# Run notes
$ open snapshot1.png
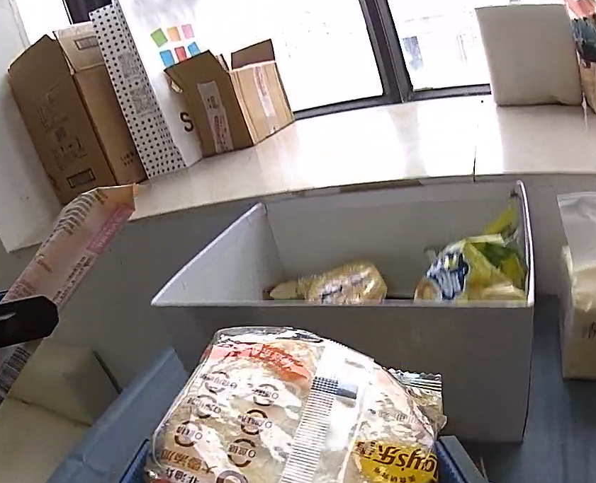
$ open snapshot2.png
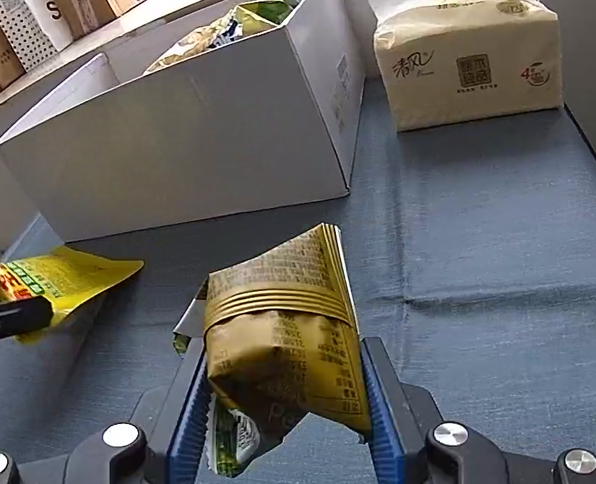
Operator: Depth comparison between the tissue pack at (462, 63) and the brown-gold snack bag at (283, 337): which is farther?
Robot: The tissue pack.
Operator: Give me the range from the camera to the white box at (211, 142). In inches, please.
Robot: 11.1 inches, roughly.
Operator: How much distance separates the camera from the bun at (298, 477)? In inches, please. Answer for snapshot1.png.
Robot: The depth is 3.4 inches.
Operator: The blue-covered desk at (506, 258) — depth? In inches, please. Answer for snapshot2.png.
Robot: I'd estimate 8.3 inches.
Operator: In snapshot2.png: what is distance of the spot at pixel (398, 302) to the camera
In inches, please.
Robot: I'd estimate 8.6 inches.
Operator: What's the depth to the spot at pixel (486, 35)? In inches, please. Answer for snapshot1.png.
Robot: Approximately 24.8 inches.
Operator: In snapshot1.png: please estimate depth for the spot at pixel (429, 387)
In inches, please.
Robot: Roughly 5.1 inches from the viewpoint.
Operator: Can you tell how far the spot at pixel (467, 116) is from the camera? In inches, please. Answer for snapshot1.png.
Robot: I'd say 25.8 inches.
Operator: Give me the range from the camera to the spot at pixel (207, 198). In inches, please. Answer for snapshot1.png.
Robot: 22.5 inches.
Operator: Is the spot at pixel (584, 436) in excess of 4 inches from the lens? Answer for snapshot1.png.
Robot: Yes
